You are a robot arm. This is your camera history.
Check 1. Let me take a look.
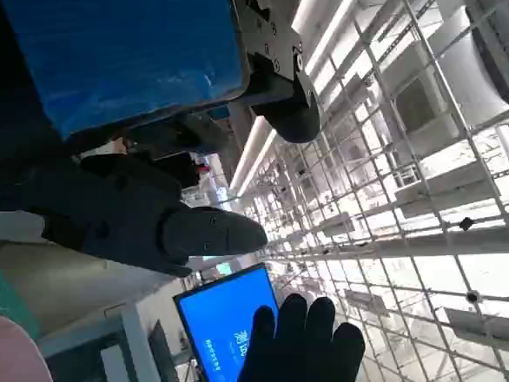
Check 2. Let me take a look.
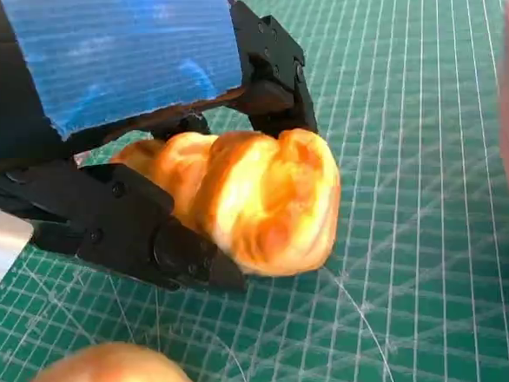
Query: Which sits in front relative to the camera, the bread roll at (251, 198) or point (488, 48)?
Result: The bread roll at (251, 198)
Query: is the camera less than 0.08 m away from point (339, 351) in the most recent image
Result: No
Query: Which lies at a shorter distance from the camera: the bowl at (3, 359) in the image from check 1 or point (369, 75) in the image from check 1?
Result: The bowl at (3, 359) in the image from check 1
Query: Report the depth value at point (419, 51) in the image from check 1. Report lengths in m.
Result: About 2.61 m
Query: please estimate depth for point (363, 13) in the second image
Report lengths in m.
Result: About 0.28 m
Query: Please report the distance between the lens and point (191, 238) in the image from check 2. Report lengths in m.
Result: About 0.10 m
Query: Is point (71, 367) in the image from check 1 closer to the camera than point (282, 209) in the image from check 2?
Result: No
